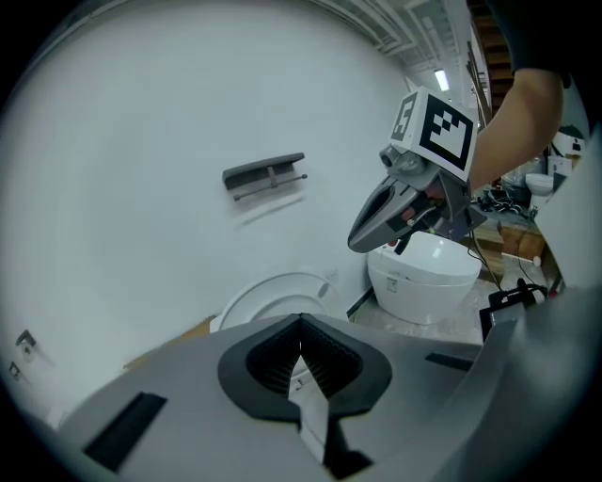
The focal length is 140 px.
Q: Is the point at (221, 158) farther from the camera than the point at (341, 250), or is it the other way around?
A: The point at (341, 250).
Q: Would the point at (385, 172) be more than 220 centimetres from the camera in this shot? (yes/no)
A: No.
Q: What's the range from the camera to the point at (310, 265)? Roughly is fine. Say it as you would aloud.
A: Seventy centimetres.
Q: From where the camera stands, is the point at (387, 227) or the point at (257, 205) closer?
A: The point at (387, 227).
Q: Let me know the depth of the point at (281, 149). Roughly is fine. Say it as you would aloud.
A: Fifty-two centimetres.
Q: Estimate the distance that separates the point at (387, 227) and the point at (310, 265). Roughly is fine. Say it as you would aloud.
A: Fifty-eight centimetres.
